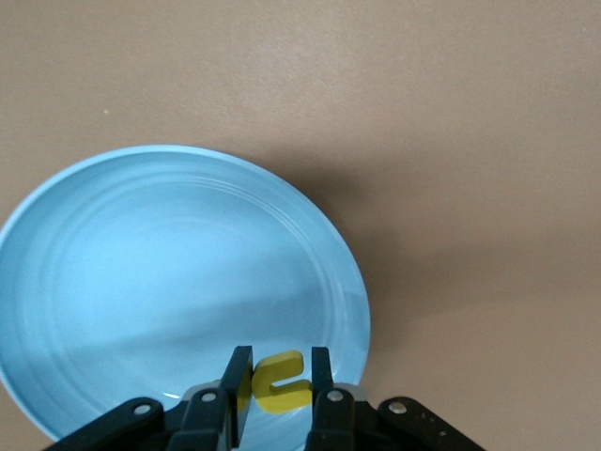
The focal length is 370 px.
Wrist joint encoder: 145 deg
Quick check: how far is the point at x=514, y=299 from the yellow letter at x=276, y=376? Answer in mm.
Answer: 160
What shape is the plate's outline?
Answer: The plate is round.
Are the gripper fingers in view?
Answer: Yes, both gripper fingers are visible at the bottom of the frame.
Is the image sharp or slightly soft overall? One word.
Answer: Soft
Work out how far the yellow letter at x=276, y=376 is from the camera's viewpoint. Answer in mm.
Answer: 141
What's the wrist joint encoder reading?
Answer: The wrist joint encoder reads 145 deg.
Which has the larger depth value, the point at x=111, y=166 or the point at x=490, y=438?
Answer: point at x=490, y=438
